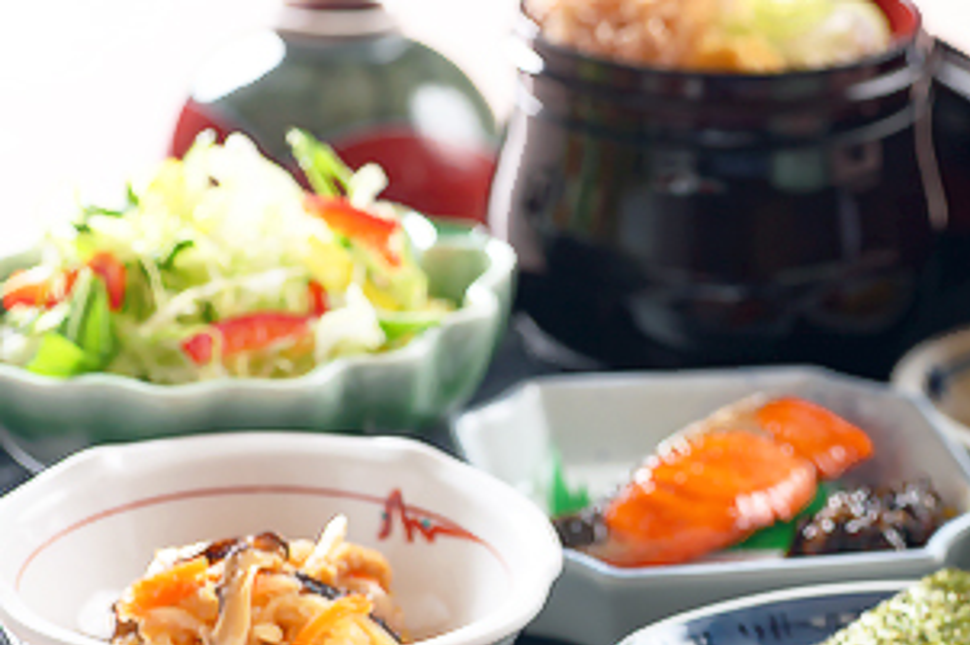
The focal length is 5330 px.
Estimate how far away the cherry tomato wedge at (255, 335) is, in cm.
134.2
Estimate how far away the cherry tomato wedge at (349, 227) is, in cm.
138.0
